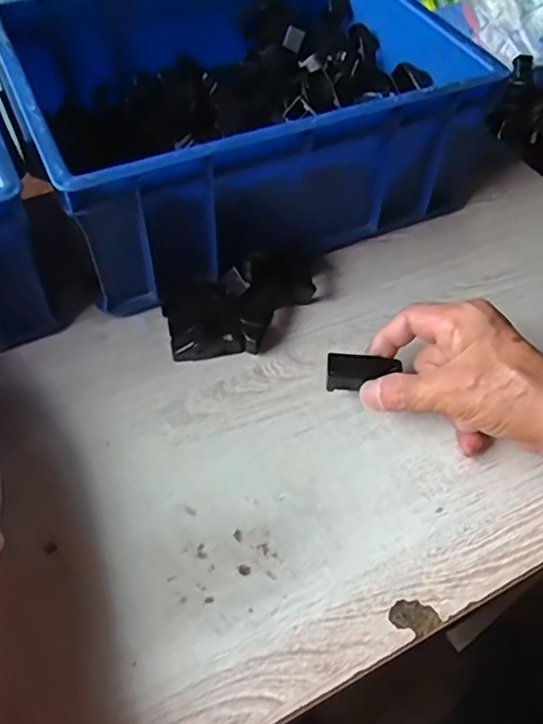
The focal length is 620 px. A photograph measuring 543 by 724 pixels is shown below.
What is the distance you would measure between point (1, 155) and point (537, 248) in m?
0.420

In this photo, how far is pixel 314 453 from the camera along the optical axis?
0.404 meters

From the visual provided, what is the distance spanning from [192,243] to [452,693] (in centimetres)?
91.1

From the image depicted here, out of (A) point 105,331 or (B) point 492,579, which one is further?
(A) point 105,331

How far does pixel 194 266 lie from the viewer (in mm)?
457

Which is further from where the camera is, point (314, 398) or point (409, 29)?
point (409, 29)

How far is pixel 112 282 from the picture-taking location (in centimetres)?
44.7

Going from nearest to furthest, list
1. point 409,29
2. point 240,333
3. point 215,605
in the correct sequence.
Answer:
point 215,605 < point 240,333 < point 409,29

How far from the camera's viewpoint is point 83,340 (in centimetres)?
45.2

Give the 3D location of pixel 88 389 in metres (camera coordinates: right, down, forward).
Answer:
(-0.124, 0.018, 0.421)

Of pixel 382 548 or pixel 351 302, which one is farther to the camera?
pixel 351 302

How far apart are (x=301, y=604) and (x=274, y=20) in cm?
51.5

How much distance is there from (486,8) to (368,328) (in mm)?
1189

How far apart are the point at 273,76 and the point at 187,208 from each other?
0.224 meters

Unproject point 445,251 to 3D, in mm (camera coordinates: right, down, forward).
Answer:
(148, -95, 527)

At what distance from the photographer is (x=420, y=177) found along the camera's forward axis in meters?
0.503

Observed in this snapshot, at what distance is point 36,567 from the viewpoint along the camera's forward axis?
351mm

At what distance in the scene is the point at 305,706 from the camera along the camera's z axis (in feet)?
1.049

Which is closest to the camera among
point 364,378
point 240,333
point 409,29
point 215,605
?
point 215,605

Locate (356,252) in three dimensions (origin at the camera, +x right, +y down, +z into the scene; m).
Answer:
(0.072, -0.093, 0.524)

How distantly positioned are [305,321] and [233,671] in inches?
9.71

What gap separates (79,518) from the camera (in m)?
0.372

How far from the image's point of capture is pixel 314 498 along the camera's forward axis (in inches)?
15.20
